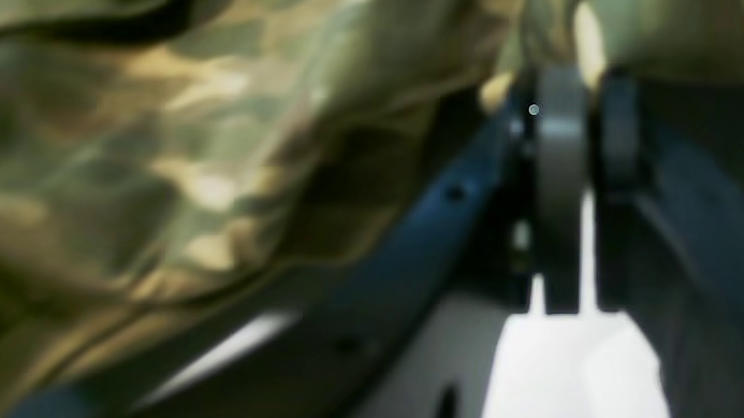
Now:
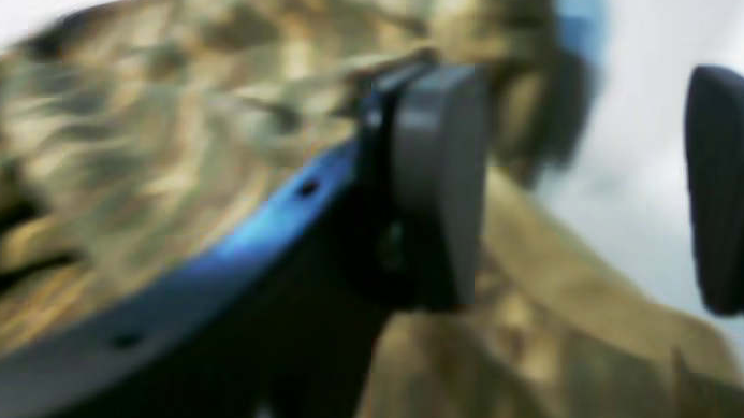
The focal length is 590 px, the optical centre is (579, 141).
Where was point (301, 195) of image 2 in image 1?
on the gripper
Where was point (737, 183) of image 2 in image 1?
on the gripper
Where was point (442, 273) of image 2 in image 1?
on the gripper
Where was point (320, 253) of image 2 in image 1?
on the gripper
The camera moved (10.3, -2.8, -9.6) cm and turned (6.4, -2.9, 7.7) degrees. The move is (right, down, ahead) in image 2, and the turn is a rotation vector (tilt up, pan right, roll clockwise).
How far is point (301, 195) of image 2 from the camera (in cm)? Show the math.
Match in image 1: it moves with the camera, so can't triangulate
Depth ≈ 8.2 cm
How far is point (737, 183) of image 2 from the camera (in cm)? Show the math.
Match in image 1: it moves with the camera, so can't triangulate
Depth ≈ 8.3 cm
